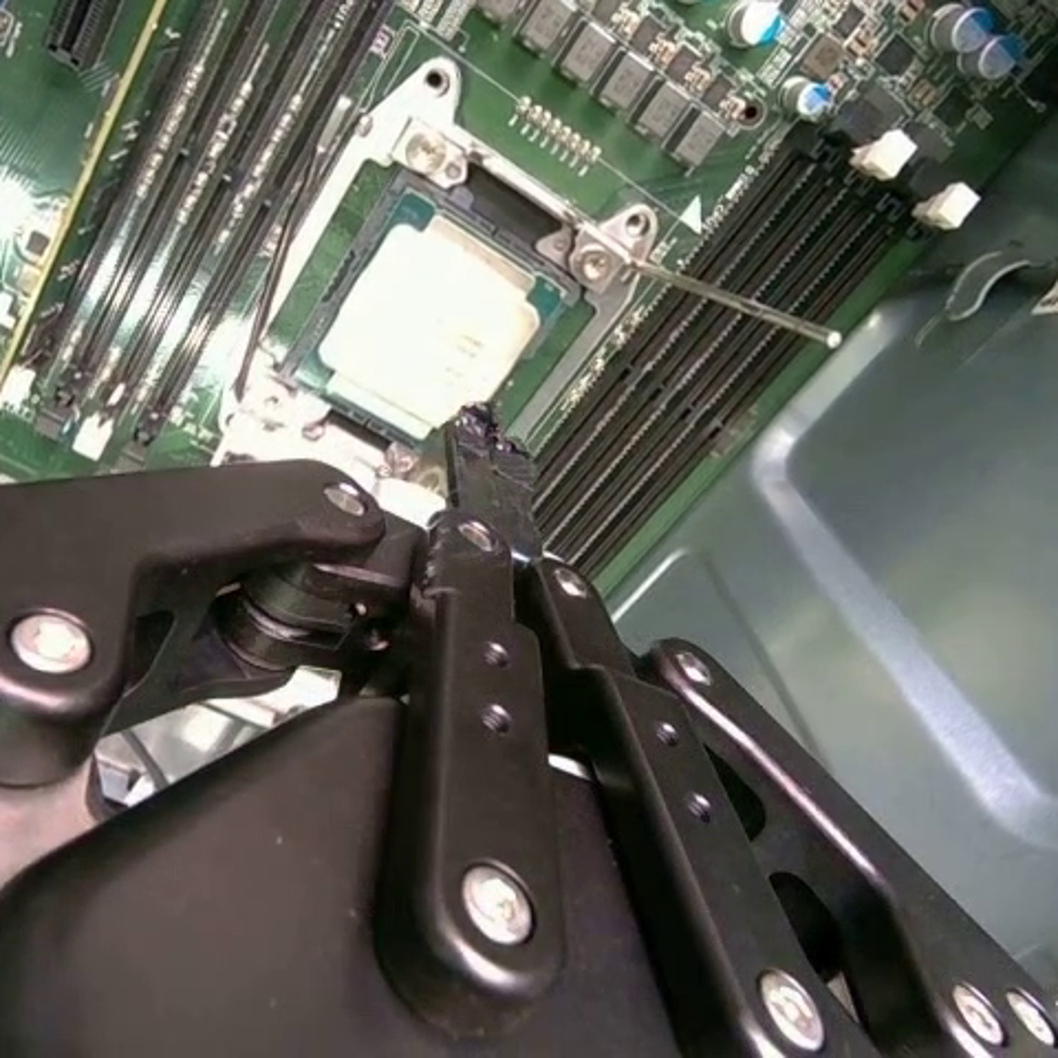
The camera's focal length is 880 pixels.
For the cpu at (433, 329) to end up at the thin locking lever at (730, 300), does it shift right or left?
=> Right
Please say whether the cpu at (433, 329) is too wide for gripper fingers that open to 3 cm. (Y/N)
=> Y
